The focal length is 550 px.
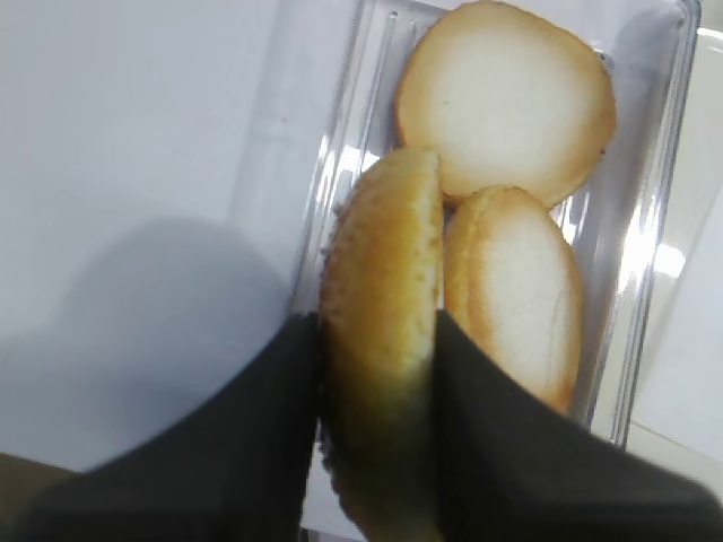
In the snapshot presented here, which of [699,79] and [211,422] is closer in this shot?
[211,422]

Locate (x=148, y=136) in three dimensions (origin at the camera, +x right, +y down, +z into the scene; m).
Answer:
(-0.096, -0.049, 0.250)

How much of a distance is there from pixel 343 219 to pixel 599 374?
168 mm

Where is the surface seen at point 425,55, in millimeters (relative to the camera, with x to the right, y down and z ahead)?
(27, -82, 241)

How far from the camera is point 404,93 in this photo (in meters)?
0.240

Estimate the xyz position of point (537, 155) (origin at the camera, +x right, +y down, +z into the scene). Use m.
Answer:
(0.074, -0.038, 0.236)

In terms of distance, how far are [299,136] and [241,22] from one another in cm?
5.9

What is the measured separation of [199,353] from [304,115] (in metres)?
0.117

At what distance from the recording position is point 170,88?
252mm

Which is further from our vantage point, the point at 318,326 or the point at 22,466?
the point at 22,466

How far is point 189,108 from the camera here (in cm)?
25.2

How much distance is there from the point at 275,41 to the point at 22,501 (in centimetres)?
22.8

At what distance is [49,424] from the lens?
238 millimetres

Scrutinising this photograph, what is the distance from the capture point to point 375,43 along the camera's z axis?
26.2 centimetres

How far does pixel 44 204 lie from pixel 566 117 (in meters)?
0.231

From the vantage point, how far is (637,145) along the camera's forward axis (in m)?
0.261

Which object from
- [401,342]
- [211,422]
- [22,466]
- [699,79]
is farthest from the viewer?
[699,79]

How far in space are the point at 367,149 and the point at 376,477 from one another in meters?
0.180

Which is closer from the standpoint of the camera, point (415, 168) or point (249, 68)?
point (415, 168)

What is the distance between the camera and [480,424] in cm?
7.3

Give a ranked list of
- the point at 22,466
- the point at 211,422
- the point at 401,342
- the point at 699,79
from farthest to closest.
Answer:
1. the point at 699,79
2. the point at 22,466
3. the point at 401,342
4. the point at 211,422

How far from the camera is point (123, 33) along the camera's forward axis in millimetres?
252

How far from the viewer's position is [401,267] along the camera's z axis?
10.1 cm
